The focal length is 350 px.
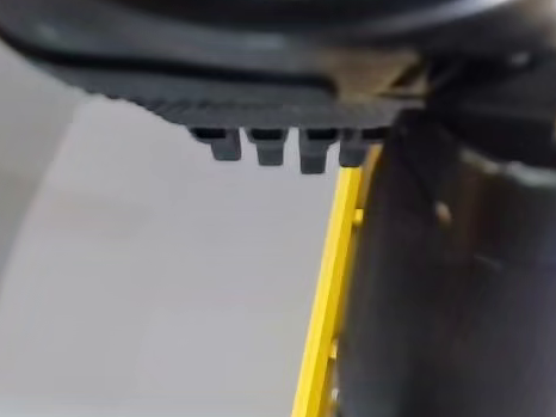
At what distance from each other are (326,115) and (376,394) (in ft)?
0.173

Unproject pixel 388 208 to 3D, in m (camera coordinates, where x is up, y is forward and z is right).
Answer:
(0.000, 0.057, 0.018)

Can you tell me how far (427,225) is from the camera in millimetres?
51

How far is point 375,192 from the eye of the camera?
0.201 feet

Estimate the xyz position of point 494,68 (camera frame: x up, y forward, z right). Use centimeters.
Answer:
(2.1, 5.2, 3.3)

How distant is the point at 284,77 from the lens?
0.055m

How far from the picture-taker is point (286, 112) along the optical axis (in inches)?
2.87

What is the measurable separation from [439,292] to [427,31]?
0.119ft

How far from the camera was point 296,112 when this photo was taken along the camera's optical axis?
0.238 ft

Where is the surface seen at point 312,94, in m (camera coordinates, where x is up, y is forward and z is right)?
(0.020, 0.061, 0.006)

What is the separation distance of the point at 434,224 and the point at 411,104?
2.3 centimetres

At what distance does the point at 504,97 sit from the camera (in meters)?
0.052

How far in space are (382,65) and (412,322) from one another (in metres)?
0.039

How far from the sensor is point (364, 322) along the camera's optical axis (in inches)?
2.47

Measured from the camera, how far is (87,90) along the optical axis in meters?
0.065

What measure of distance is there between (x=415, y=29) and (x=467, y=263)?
0.033 meters

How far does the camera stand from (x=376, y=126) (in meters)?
0.079

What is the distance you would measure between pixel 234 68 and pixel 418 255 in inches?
1.56
